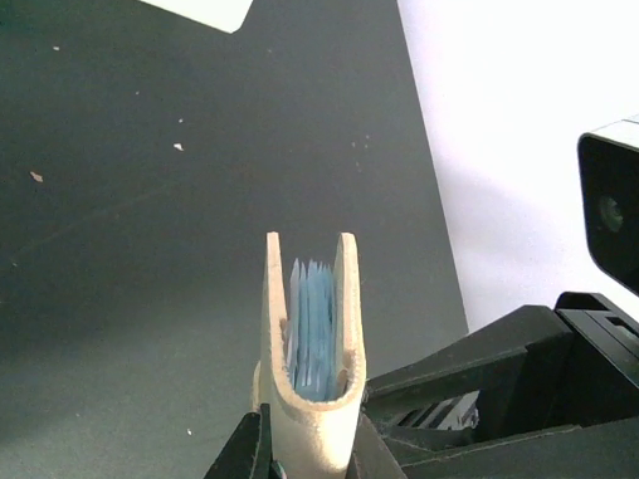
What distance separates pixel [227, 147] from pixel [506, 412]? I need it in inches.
9.6 in
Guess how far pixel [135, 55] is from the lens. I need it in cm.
27.7 cm
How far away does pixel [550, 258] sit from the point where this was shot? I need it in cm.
72.4 cm
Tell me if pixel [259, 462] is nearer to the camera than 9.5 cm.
yes
